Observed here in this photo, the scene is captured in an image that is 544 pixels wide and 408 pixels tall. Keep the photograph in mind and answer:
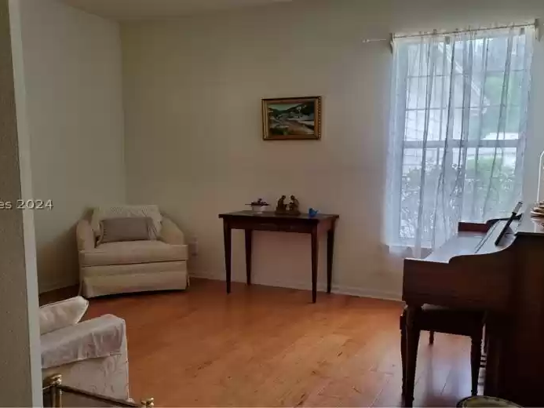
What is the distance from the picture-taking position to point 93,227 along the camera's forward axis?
14.4 ft

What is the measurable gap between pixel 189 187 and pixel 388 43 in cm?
230

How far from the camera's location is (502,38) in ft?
11.0

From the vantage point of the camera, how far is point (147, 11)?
4.43 metres

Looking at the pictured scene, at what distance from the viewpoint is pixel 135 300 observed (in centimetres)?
398

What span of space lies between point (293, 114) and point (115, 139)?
1.94m

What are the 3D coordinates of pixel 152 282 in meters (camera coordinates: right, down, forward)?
(-1.02, 0.67, 4.12)

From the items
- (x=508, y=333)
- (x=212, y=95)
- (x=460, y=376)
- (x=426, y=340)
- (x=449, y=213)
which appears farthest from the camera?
(x=212, y=95)

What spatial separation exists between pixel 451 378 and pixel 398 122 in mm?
2047

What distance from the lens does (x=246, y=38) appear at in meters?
4.31

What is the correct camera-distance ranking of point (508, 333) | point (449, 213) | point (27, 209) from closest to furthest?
point (27, 209) < point (508, 333) < point (449, 213)

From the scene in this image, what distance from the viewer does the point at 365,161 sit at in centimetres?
394

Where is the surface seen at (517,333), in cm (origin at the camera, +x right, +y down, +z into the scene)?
(99, 52, 186)

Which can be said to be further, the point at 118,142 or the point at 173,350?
the point at 118,142

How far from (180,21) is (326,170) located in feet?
6.73

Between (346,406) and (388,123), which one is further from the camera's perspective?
(388,123)

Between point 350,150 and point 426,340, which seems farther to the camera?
point 350,150

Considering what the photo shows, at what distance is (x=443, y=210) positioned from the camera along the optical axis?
11.8 ft

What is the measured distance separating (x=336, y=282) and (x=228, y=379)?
73.7 inches

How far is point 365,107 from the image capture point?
3.89 metres

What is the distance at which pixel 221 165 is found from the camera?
4545 millimetres

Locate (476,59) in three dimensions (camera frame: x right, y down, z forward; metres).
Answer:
(1.50, -1.07, 3.43)

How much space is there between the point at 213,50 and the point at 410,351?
3.38 meters
